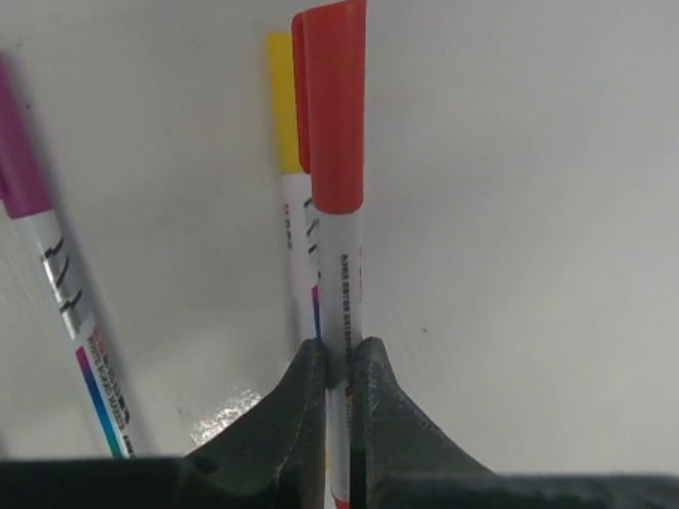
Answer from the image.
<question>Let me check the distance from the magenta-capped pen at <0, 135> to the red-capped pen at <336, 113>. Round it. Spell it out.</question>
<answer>Nine centimetres</answer>
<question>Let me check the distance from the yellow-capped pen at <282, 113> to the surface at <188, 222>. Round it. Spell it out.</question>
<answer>Four centimetres</answer>
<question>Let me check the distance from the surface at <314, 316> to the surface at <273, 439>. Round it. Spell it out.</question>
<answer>Eleven centimetres</answer>
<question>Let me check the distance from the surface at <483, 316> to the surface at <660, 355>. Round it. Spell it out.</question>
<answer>Eleven centimetres</answer>
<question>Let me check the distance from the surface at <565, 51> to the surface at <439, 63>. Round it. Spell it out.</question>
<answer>Six centimetres</answer>
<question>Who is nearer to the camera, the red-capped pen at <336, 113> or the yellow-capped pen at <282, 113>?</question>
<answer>The red-capped pen</answer>
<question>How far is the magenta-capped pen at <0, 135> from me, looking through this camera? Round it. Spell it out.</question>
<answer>Fifteen centimetres</answer>
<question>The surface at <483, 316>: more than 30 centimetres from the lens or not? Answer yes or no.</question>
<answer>No</answer>
